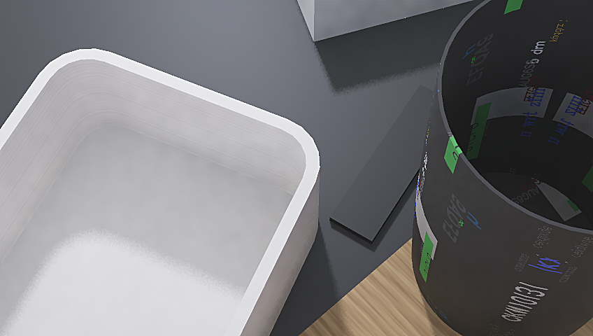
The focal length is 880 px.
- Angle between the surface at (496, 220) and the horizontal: 90 degrees
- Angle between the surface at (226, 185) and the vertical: 90 degrees
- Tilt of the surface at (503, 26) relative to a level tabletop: 89 degrees
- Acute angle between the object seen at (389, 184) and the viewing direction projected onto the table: 34 degrees
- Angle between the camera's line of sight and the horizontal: 62 degrees
